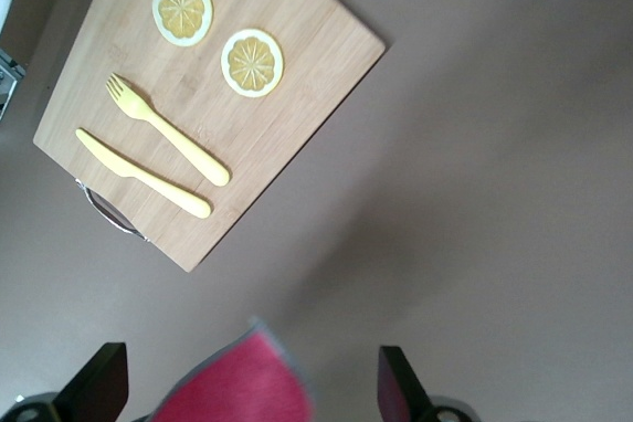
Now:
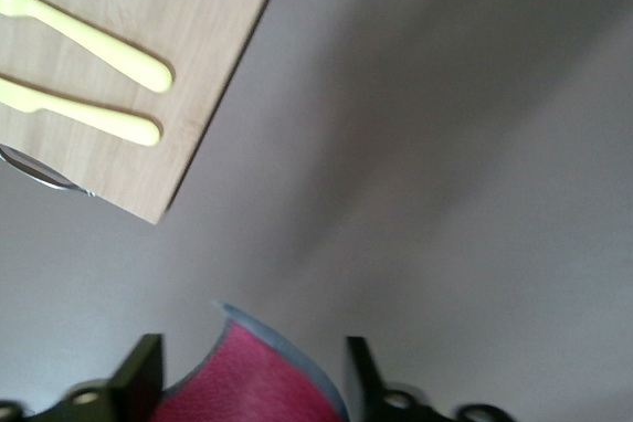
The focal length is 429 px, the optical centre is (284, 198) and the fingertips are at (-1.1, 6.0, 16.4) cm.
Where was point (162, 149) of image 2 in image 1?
[209, 222]
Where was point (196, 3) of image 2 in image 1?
[257, 138]
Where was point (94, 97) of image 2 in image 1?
[171, 178]
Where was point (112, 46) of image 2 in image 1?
[194, 150]
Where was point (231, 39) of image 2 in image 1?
[275, 164]
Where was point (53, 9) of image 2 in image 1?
[163, 120]
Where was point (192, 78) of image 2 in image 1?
[243, 182]
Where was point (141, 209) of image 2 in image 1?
[181, 259]
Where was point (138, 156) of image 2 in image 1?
[190, 222]
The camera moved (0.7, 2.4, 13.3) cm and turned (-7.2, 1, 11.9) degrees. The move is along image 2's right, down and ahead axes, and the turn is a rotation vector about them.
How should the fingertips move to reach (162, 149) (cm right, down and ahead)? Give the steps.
In image 1: (209, 222)
Lens distortion: small
Corrected for the turn = (209, 222) rotated by (7.2, -1, -11.9) degrees = (202, 184)
Disparity in x = 202 - 162 = 40 px
Pixels from centre = 202 - 284 = -82 px
Depth = (focal length · move right - pixels from centre · move ahead) / disparity = (429 · 0.7 - (-82) · 13.3) / 40 = (300.3 - (-1090.6)) / 40 = 1390.9 / 40 = 34.8 cm
Right of the camera = (x - centre x) · depth / focal length = (162 - 284) · 34.8 / 429 = -9.9 cm
Down from the camera = (y - centre y) · depth / focal length = (149 - 198) · 34.8 / 429 = -4.0 cm
Offset = (right, down, depth) - fingertips = (-9.9, -4.0, 34.8) - (-1.1, 6.0, 16.4) = (-8.8, -10.0, 18.4) cm
Between the fingers? no
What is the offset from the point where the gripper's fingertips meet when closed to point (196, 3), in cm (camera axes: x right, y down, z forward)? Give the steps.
In image 1: (257, 138)
Lens distortion: small
Corrected for the turn = (257, 138) rotated by (7.2, -1, -11.9) degrees = (231, 90)
Disparity in y = 90 - 3 = 87 px
Pixels from centre = 90 - 198 = -108 px
Depth = (focal length · move down - pixels from centre · move ahead) / disparity = (429 · 2.4 - (-108) · 13.3) / 87 = (1029.6 - (-1436.4)) / 87 = 2466 / 87 = 28.3 cm
Right of the camera = (x - centre x) · depth / focal length = (196 - 284) · 28.3 / 429 = -5.8 cm
Down from the camera = (y - centre y) · depth / focal length = (3 - 198) · 28.3 / 429 = -12.9 cm
Offset = (right, down, depth) - fingertips = (-5.8, -12.9, 28.3) - (-1.1, 6.0, 16.4) = (-4.7, -18.9, 11.9) cm
Between the fingers? no
